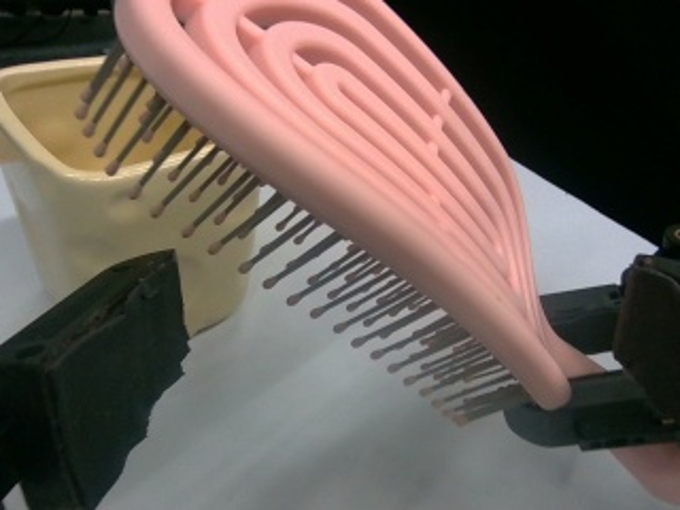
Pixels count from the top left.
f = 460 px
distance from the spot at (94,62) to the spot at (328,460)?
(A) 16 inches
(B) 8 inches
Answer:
B
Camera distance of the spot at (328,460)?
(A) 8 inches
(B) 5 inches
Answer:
A
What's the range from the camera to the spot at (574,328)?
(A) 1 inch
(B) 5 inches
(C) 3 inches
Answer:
B
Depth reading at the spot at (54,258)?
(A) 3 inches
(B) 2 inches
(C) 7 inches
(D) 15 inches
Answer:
C
